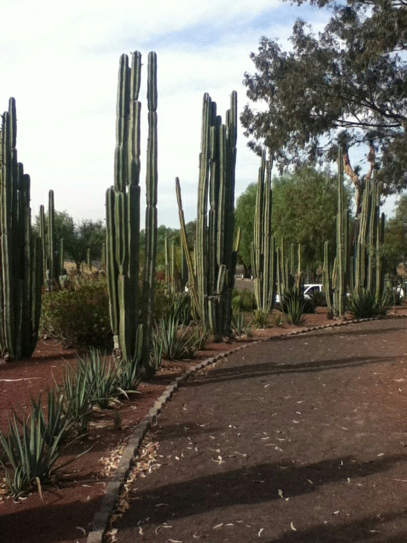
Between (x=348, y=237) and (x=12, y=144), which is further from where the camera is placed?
(x=348, y=237)

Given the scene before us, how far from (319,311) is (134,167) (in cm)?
1556

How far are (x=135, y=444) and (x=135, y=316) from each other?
11.3ft

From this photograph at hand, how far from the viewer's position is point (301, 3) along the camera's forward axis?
17.1 metres

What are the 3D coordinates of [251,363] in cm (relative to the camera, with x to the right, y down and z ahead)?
(75, 144, 1141)

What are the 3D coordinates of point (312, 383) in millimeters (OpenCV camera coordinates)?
(1417, 1454, 9523)

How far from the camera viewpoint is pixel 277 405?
8.15 metres

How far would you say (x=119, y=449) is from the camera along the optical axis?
6.49m

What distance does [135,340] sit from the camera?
9.81 meters

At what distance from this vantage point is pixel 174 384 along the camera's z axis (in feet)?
30.8

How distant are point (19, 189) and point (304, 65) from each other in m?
12.6

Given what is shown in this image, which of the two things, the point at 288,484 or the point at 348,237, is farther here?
the point at 348,237

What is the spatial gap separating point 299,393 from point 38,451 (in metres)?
4.06

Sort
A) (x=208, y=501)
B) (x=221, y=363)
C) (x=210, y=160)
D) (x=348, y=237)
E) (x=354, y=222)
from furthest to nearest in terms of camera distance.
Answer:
(x=354, y=222) → (x=348, y=237) → (x=210, y=160) → (x=221, y=363) → (x=208, y=501)

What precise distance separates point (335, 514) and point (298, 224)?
38.7 metres

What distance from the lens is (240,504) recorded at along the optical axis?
16.4ft

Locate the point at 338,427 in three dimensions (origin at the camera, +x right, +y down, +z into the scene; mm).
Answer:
(1307, 1508, 7059)

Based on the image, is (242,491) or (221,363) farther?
(221,363)

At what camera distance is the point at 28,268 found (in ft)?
39.7

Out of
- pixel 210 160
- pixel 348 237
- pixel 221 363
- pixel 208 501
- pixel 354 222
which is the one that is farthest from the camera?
pixel 354 222

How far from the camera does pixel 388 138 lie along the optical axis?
24.8 metres

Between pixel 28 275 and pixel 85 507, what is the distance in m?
7.45

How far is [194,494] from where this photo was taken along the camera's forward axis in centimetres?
527
